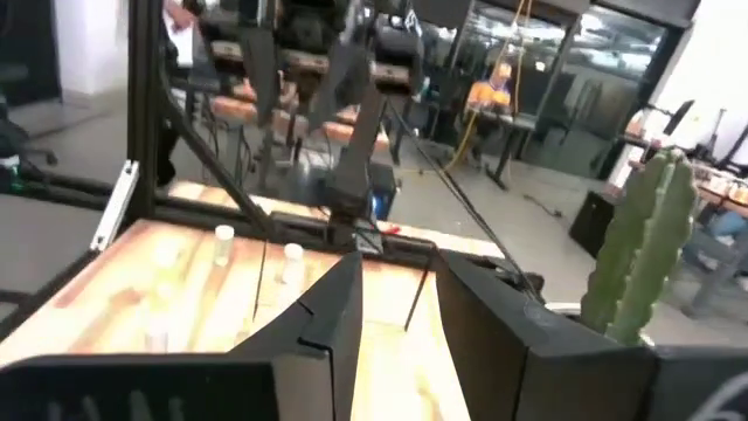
the cactus at 648,234 fingertip range - 0.378 m
